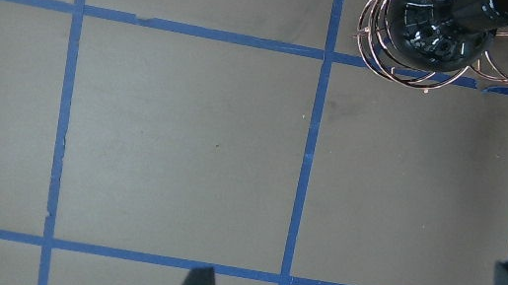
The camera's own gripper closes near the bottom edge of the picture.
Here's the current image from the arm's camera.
The TCP must translate sideways to align with the bottle near (446, 12), by 6.1 cm right.
The fingertips would draw level with the bottle near (446, 12) after a forward move of 11.1 cm.
Per the wrist feed, pointing the jaws at the bottle near (446, 12) needs a move up.
